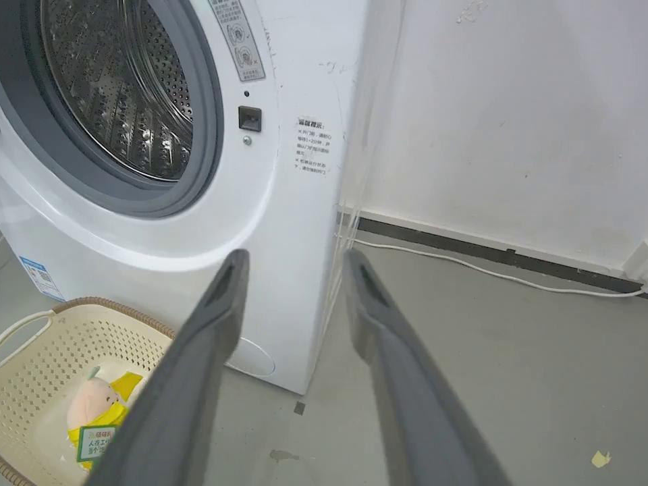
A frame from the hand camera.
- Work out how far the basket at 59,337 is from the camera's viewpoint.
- 0.505 m
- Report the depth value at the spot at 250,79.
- 0.287 m
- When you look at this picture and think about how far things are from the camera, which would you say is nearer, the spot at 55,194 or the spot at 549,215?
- The spot at 55,194
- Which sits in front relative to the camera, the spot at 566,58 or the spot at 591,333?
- The spot at 566,58
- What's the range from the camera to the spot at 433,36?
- 0.662 m
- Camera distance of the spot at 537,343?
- 0.745 m
